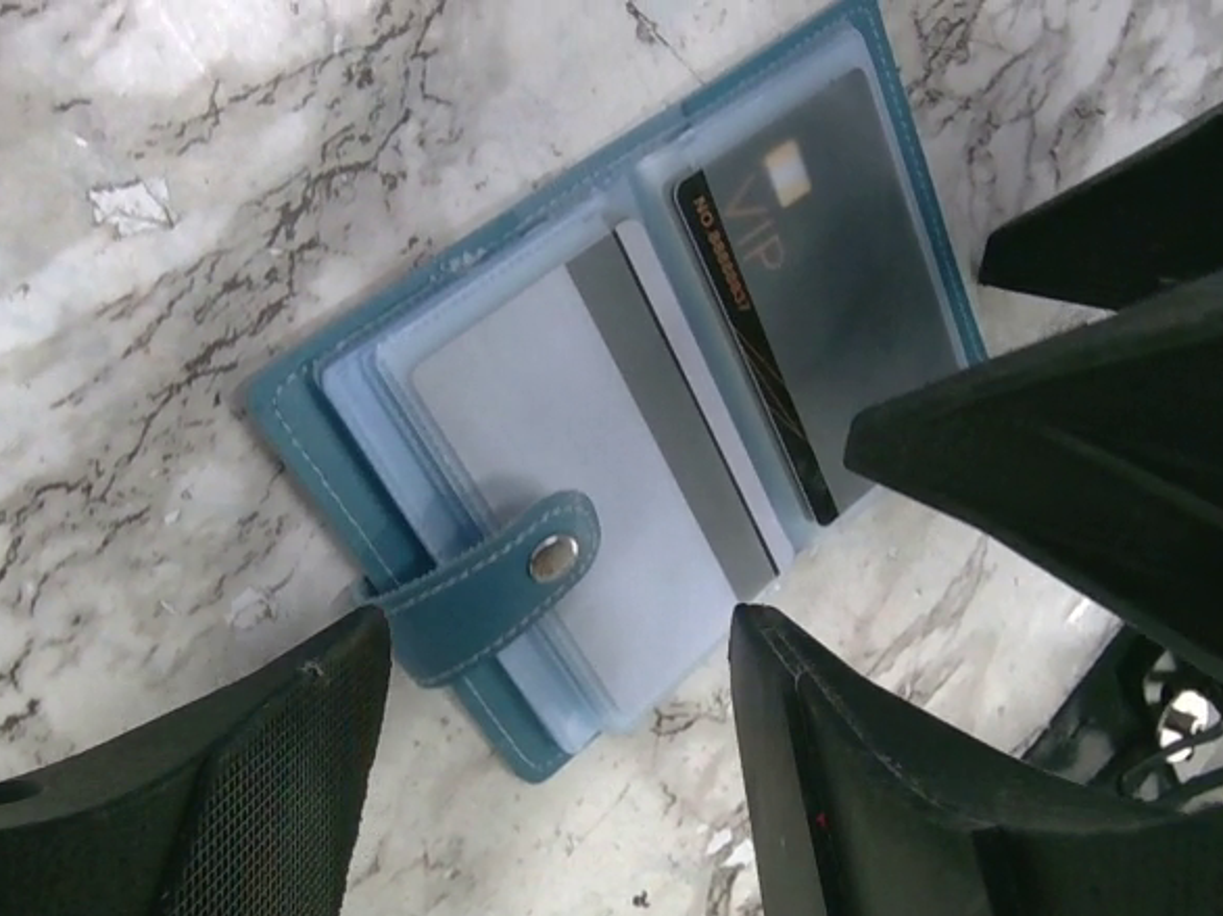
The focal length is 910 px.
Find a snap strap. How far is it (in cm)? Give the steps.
Pixel: (514, 585)
Edge pixels: (474, 545), (522, 633)
Size in pixels = sqrt((522 - 474)^2 + (633 - 545)^2) = 100 px
Real size ≈ 1.8 cm
Distance from the camera = focal length * real size / size in pixels = 910 * 1.8 / 100 = 16.4 cm
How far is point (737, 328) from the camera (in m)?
0.187
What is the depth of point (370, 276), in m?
0.158
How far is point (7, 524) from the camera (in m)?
0.139
